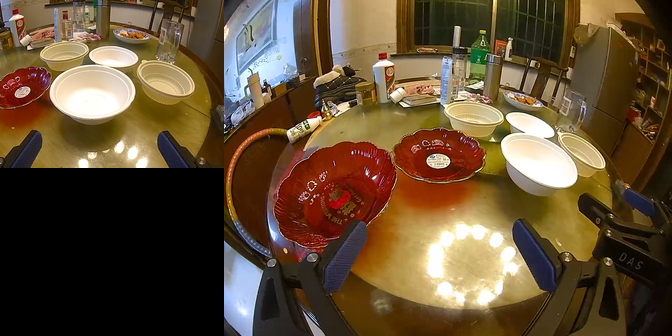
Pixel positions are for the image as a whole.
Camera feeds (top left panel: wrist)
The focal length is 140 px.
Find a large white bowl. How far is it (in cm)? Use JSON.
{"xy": [93, 91], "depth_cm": 33.2}
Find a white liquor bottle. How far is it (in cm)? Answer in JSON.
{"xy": [17, 27], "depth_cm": 51.6}
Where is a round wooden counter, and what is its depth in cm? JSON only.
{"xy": [197, 116], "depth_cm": 31.0}
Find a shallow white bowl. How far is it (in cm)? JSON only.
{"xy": [113, 57], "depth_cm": 42.7}
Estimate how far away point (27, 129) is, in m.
0.27
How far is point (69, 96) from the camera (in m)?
0.30
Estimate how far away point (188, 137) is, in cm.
26.1
